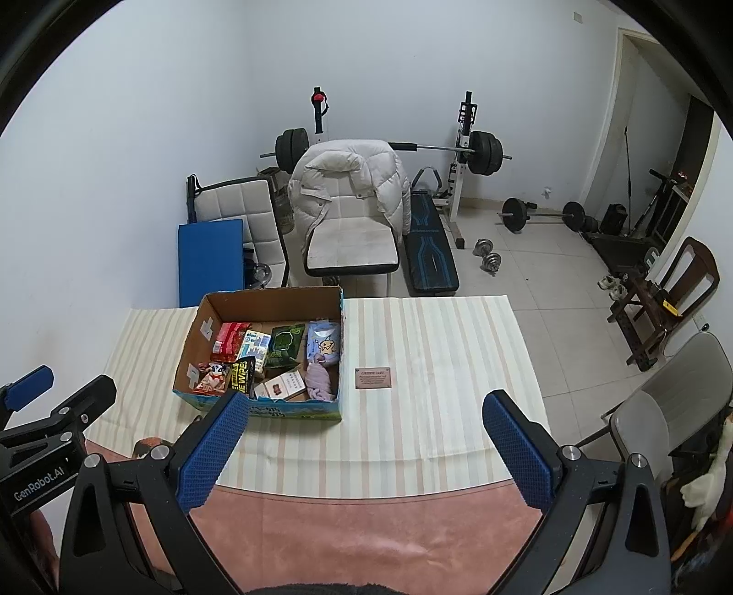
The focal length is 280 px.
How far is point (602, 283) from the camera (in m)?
1.652
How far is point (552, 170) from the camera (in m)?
1.859
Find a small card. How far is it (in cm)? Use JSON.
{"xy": [373, 377], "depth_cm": 58.3}
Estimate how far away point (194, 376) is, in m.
0.524
